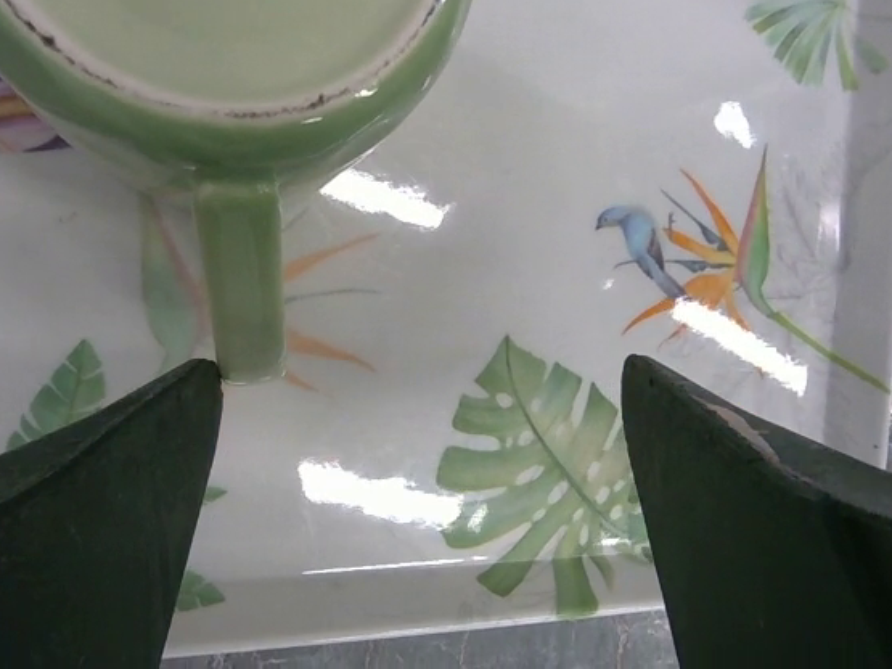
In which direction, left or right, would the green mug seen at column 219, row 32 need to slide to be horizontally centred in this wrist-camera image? right
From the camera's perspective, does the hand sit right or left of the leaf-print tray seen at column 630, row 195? left
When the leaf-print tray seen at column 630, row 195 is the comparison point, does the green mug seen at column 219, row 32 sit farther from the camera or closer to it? closer
